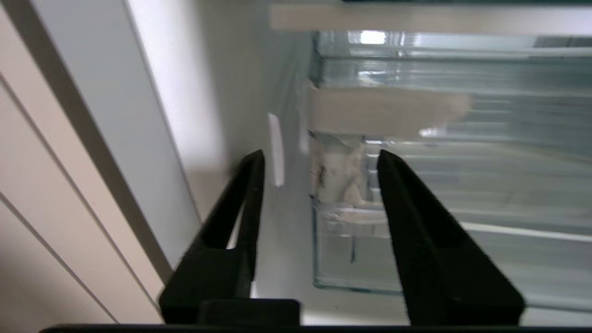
The point at (54, 168) is how far from the camera? Answer in centimetres.
15.9
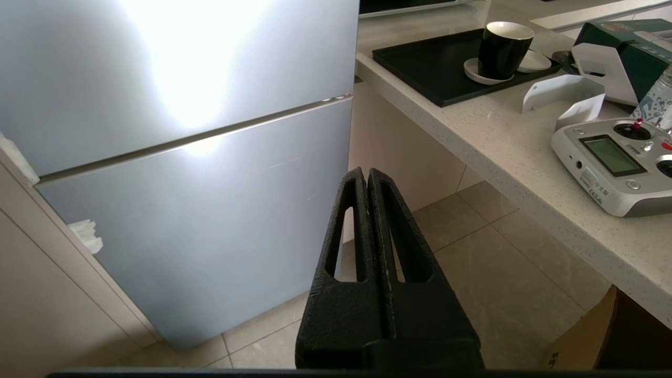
The point at (56, 338) is how far from the camera? Answer in centimetres.
89.4
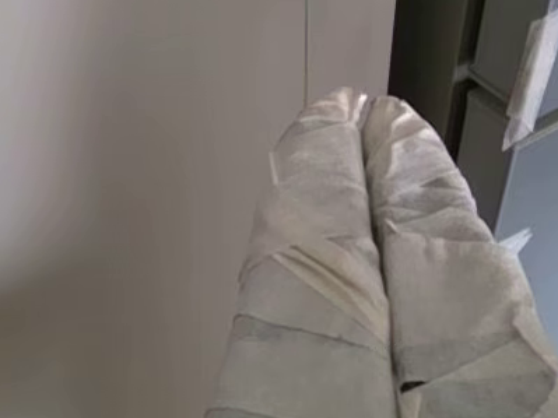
The point at (185, 362) is how far from the camera? Answer in centimetres.
69.4
